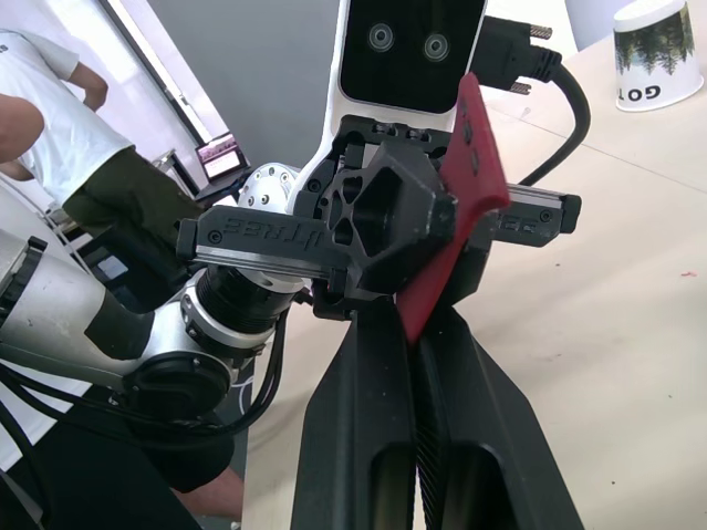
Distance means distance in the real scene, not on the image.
The segment joining point (394, 131) and point (94, 304) has a length of 22.5 centimetres.
Comparing point (394, 131) with point (274, 170), the object at greater depth is point (274, 170).
Point (662, 349) has a depth from the camera of 24.2 centimetres.
The real-world distance between point (403, 138) and point (274, 170) is approximately 12.6 centimetres.
Comparing point (463, 220) with point (403, 138), the object at greater depth is point (403, 138).
Seen from the camera, point (94, 304) lies at a depth of 26.6 centimetres.
Measured from the camera, point (99, 325) is 26.5 centimetres away.
